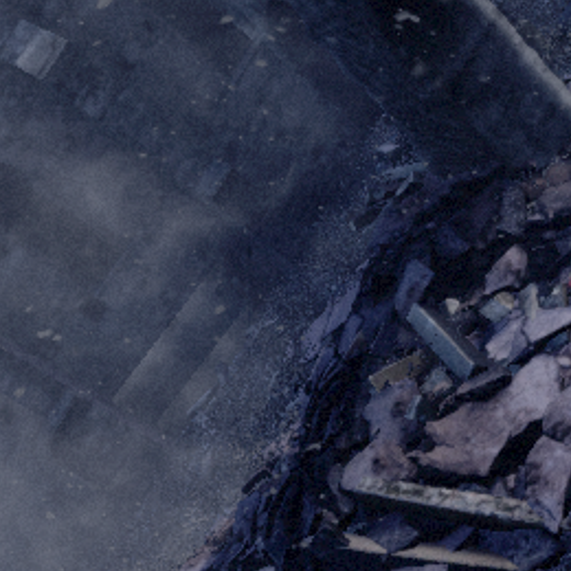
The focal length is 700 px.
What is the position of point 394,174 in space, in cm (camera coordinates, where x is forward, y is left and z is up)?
(1062, -157, 148)

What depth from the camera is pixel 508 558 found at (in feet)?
14.3

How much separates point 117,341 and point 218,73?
191 inches

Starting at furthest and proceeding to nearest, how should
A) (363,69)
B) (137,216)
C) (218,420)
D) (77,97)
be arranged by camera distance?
1. (137,216)
2. (77,97)
3. (218,420)
4. (363,69)

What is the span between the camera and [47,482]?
39.9 ft

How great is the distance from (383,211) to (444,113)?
8.70 ft

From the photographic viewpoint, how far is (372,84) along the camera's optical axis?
797 cm

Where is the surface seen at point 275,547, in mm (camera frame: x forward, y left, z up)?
(5786, 86, -2289)

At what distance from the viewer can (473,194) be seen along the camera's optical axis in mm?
7531

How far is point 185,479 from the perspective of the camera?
33.7ft

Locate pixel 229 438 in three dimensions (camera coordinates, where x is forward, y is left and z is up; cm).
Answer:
(967, 79, -218)

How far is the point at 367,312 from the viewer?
8.13 metres

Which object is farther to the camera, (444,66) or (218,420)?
(218,420)

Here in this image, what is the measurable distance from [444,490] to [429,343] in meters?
1.69

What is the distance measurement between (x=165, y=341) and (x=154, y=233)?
6.12ft

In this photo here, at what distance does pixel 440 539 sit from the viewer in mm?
4900

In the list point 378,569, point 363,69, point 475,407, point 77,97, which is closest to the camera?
point 378,569

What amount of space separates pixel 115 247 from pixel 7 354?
2.90 meters

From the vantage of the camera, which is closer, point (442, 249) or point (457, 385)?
point (457, 385)

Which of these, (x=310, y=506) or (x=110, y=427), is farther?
(x=110, y=427)

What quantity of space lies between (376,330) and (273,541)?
8.92 feet

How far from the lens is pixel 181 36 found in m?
13.0

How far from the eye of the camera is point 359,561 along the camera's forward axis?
509 cm
